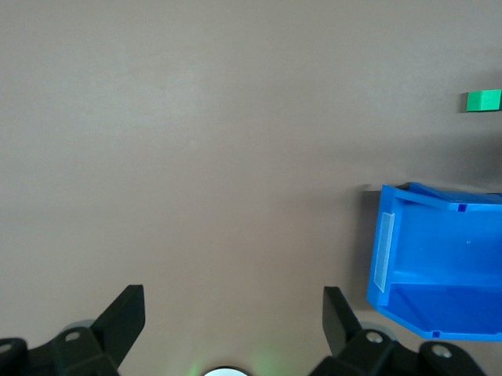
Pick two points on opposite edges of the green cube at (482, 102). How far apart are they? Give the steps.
Real size ~ 3.6 cm
Edges: (482, 90), (483, 111)
Size in pixels = sqrt((483 - 482)**2 + (111 - 90)**2) = 21 px
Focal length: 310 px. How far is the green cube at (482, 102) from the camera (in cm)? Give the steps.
Depth = focal length * real size / size in pixels = 310 * 3.6 / 21 = 53.1 cm
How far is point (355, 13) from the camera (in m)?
0.528
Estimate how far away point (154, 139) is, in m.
0.586
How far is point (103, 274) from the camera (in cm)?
65.1
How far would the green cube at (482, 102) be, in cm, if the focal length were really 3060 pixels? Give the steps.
Depth = focal length * real size / size in pixels = 3060 * 3.6 / 21 = 524.6 cm
